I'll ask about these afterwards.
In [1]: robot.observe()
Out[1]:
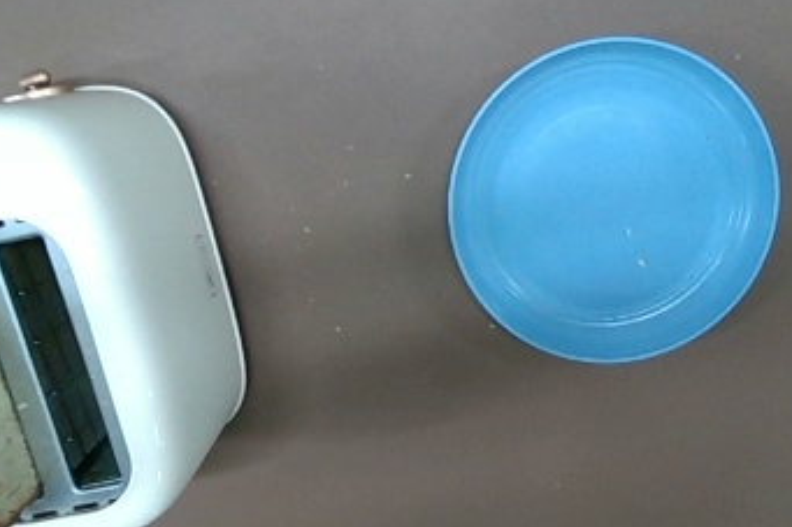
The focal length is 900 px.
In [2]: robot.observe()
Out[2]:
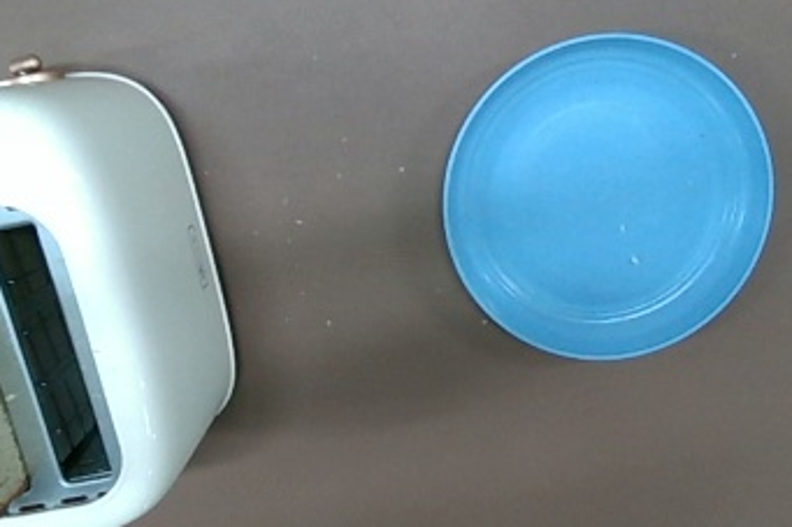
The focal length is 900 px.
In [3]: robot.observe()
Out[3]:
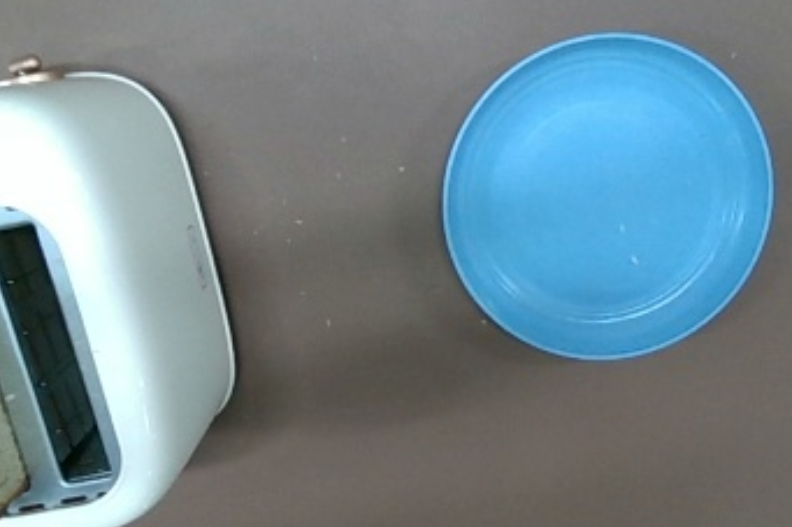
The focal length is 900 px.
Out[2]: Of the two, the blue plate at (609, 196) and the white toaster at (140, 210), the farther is the blue plate.
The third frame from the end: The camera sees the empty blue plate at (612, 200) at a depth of 555 millimetres.
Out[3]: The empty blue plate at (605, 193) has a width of 199 millimetres.
